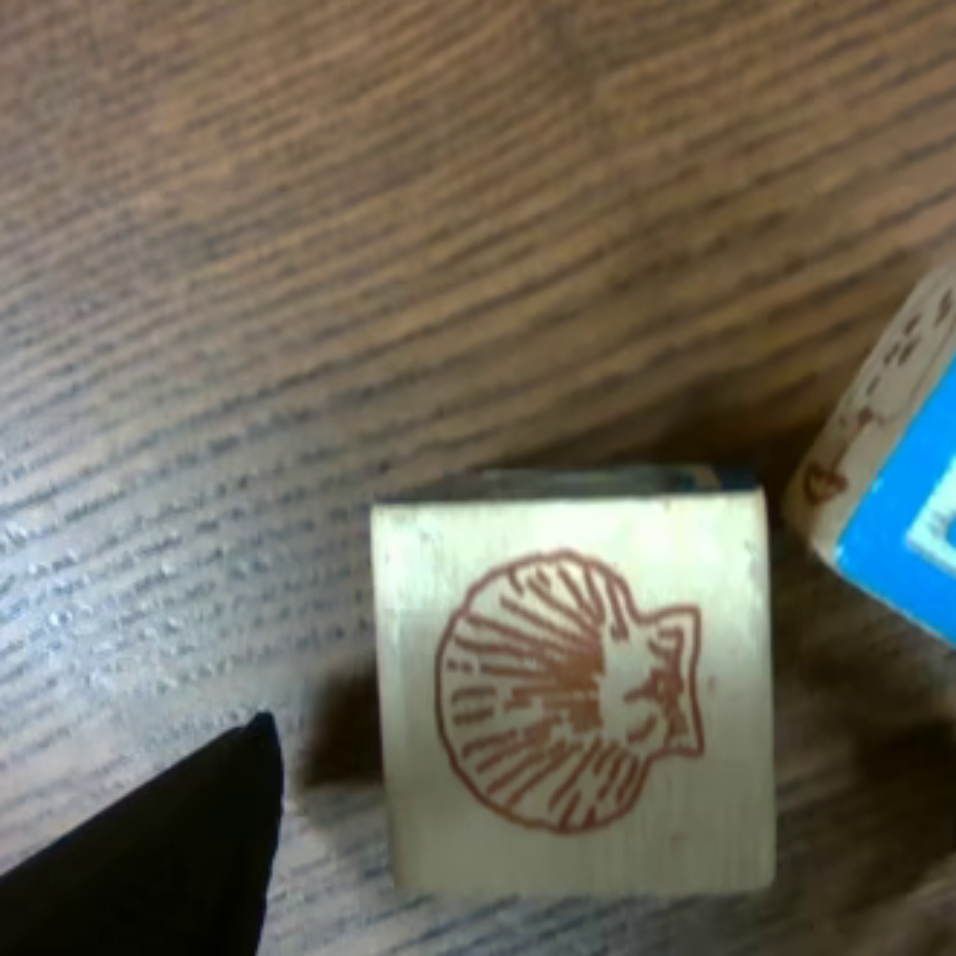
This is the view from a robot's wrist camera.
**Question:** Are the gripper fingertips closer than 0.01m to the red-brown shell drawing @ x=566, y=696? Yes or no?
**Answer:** no

